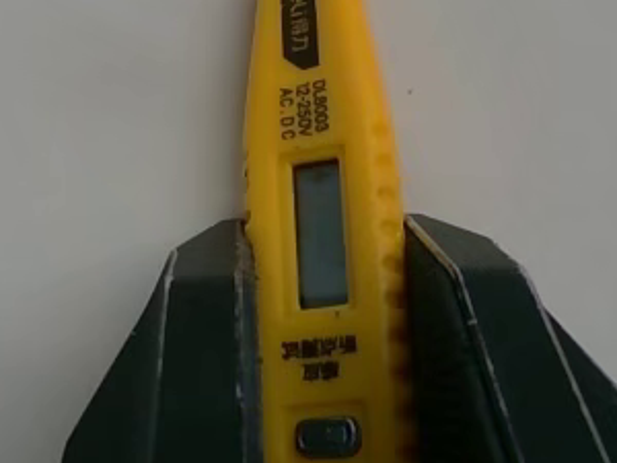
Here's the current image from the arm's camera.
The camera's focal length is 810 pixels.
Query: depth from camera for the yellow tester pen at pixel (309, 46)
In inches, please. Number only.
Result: 3.9
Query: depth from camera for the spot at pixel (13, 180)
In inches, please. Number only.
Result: 4.2
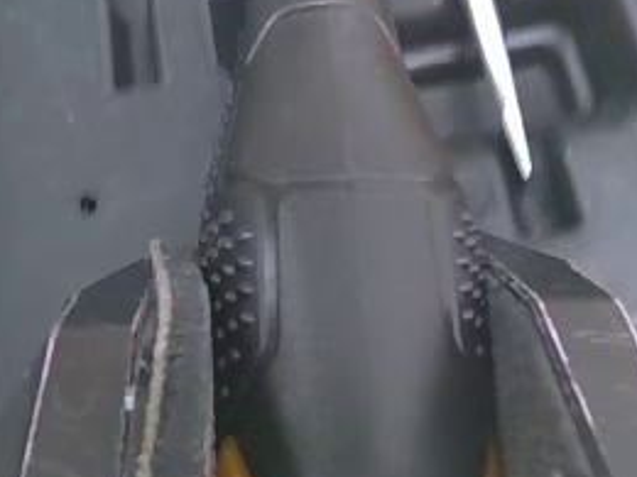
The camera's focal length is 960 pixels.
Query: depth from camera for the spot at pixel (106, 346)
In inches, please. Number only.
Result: 2.9
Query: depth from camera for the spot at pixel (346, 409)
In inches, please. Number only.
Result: 3.1
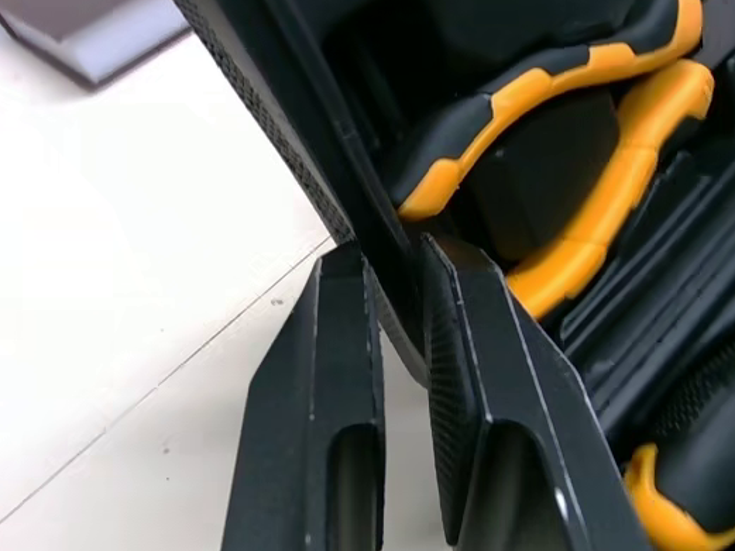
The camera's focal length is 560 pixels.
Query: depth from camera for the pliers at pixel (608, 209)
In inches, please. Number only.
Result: 4.5
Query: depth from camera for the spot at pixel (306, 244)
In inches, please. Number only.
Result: 9.6
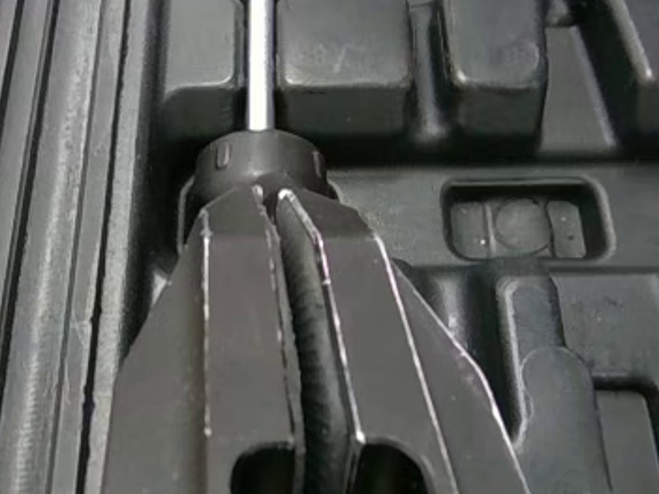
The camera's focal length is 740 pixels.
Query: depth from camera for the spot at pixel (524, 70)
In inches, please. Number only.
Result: 4.6
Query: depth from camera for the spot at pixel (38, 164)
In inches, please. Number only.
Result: 3.9
